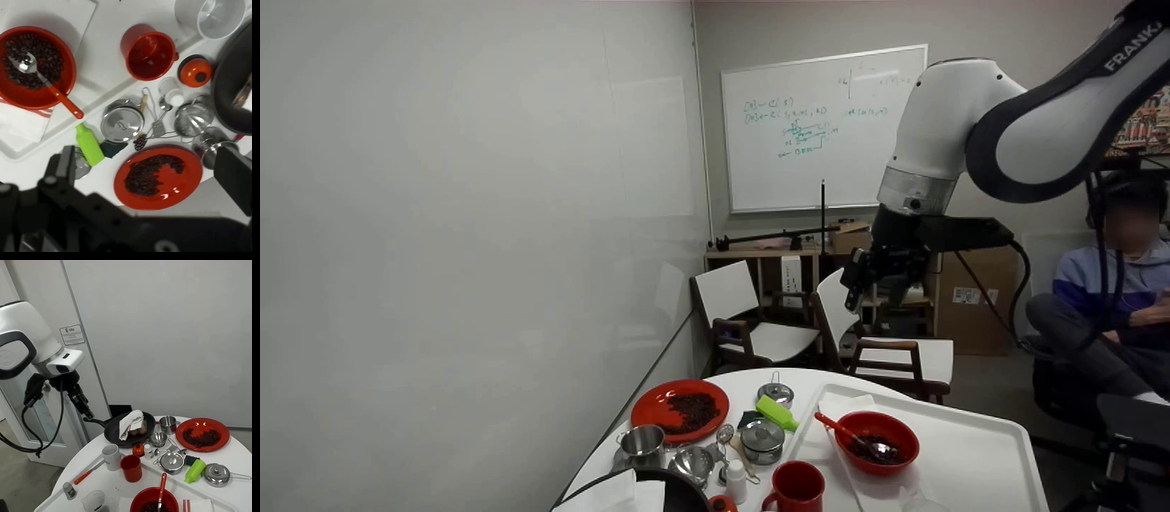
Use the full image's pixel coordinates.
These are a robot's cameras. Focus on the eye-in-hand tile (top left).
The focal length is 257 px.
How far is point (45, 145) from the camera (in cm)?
61.3
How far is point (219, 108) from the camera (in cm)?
57.7
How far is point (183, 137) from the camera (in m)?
0.623
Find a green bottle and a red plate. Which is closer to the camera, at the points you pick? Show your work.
Green bottle: pixel (88, 144), depth ≈ 57.9 cm
Red plate: pixel (123, 175), depth ≈ 66.9 cm
Comparison: 57.9 < 66.9
Answer: green bottle
